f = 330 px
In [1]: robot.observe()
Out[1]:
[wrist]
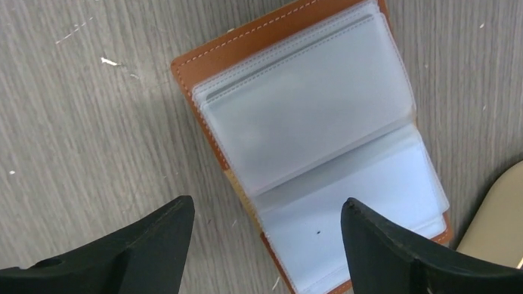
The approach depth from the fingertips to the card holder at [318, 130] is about 3.4 cm.
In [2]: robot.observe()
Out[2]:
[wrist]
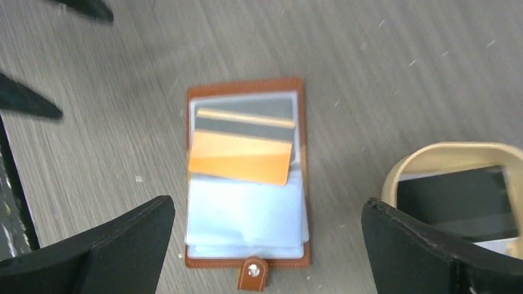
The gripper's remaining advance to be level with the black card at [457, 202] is 5.1 cm.
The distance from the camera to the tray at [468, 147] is 22.3 cm.
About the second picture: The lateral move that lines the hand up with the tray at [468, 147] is 13.9 cm to the right.
